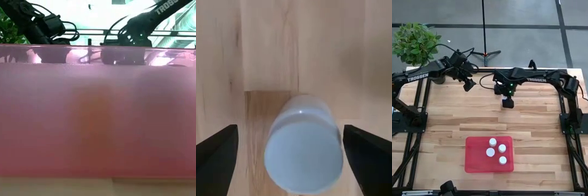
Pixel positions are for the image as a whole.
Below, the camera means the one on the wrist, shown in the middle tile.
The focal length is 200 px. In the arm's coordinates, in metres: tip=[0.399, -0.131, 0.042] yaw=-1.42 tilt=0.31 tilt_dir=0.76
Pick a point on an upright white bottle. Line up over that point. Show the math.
Upright white bottle: pixel (303, 147)
Going straight down, the gripper lands at: (294, 131)
Offset right in the image ≈ 0.006 m
Offset up in the image ≈ -0.001 m
Image right, in the arm's axes = (cos(yaw), sin(yaw)) = (cos(-1.42), sin(-1.42)) = (0.150, -0.989)
Image up, in the arm's axes = (-sin(yaw), cos(yaw)) = (0.989, 0.150)
Move = offset right × image right + offset up × image up = 0.006 × (0.150, -0.989) + (-0.001) × (0.989, 0.150) = (0.000, -0.006) m
New position = tip + move = (0.399, -0.131) + (0.000, -0.006) = (0.399, -0.137) m
Distance to move = √(0.000² + (-0.006)²) = 0.006 m
Lined up before the move (within 0.02 m)? 0.006 < 0.02, so yes
